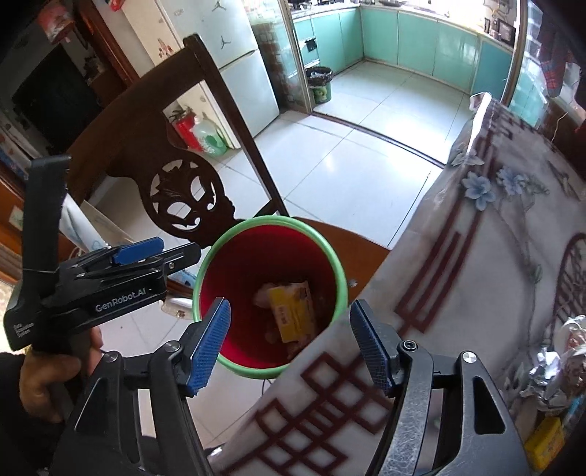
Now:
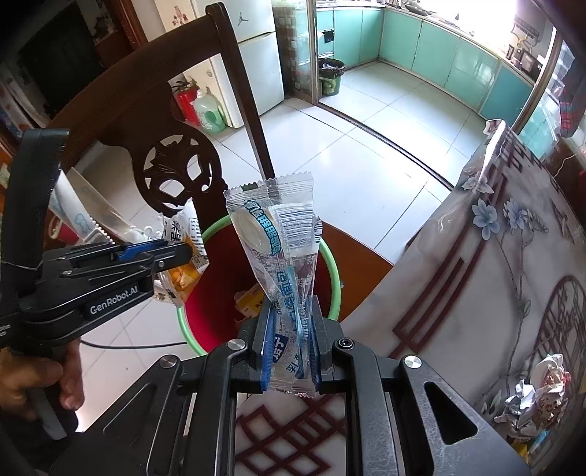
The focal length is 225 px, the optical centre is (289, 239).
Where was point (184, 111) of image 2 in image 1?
[185, 138]
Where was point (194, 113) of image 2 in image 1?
[195, 139]
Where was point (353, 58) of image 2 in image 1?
[339, 62]
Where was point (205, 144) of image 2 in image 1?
[204, 166]
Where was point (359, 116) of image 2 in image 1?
[354, 119]
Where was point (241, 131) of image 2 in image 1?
[241, 151]
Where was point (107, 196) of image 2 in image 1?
[122, 226]
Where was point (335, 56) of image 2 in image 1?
[321, 63]
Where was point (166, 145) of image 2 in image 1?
[168, 171]
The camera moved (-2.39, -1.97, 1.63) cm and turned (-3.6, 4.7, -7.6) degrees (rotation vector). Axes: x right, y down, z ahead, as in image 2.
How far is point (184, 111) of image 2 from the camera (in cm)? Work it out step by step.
Match in image 1: (185, 138)
Lens distortion: too large to triangulate
Estimated depth ≈ 144.0 cm
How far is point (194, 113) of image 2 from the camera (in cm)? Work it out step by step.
Match in image 1: (195, 139)
Lens distortion: too large to triangulate
Estimated depth ≈ 138.8 cm
